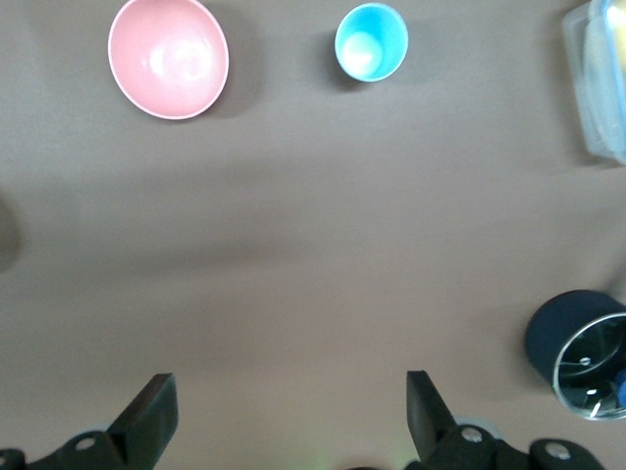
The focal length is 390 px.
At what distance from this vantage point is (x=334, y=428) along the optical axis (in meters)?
0.65

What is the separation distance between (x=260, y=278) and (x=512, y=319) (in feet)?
1.28

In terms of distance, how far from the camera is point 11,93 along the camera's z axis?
495mm

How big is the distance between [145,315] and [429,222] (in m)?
0.44

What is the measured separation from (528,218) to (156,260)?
20.98 inches

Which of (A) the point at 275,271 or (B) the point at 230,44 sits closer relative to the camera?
(B) the point at 230,44

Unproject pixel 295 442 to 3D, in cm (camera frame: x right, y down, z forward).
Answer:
(-2.9, 35.1, 65.8)

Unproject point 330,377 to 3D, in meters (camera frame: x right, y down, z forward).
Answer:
(0.028, 0.227, 0.620)

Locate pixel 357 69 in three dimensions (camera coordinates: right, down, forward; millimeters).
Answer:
(55, -206, 482)

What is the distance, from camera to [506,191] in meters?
0.53

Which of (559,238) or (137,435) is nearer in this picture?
(137,435)

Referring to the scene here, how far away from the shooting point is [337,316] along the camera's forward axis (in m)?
0.59

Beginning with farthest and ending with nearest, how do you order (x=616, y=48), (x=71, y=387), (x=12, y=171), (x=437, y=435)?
(x=71, y=387), (x=12, y=171), (x=616, y=48), (x=437, y=435)

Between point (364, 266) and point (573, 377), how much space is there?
33.3 centimetres

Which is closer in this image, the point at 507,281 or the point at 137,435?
the point at 137,435

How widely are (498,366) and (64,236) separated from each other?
68.6cm

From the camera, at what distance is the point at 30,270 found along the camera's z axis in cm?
56.8

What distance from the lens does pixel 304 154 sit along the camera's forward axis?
51.8 cm

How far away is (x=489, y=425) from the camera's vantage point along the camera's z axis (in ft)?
2.13

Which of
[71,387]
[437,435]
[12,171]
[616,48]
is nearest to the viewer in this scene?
[437,435]

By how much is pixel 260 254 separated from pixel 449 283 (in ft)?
0.92

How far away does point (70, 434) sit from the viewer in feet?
2.10

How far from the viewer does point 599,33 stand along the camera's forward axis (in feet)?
1.39
